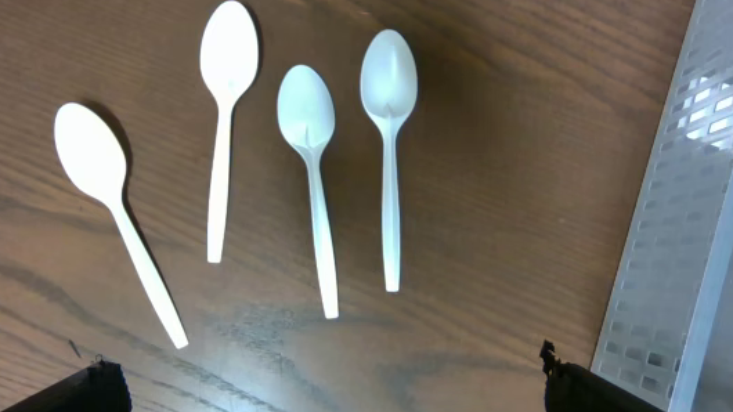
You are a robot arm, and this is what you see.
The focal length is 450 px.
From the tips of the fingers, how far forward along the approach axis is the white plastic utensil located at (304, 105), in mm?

roughly 228mm

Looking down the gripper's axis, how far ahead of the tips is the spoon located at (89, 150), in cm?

roughly 20.5cm

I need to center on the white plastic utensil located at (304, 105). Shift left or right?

left

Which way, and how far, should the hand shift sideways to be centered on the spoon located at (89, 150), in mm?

left: 154mm

